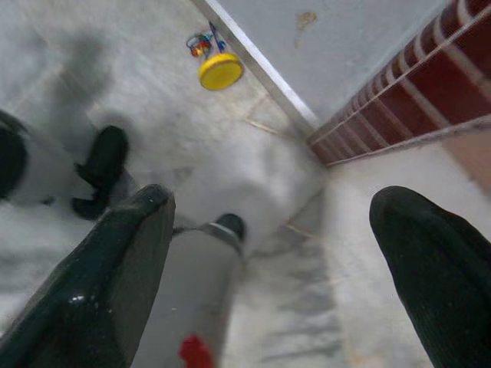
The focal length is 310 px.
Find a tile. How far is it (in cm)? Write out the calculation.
Position in the image: (396, 99)
Endpoints: (388, 89), (426, 132)
Size in pixels = sqrt((426 - 388)^2 + (132 - 89)^2) = 57 px
Actual size: about 4.3 cm
Depth = focal length * actual size / size in pixels = 310 * 4.3 / 57 = 23.4 cm
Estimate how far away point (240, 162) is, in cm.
63.0
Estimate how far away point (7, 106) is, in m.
0.649
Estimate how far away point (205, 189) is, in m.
0.633
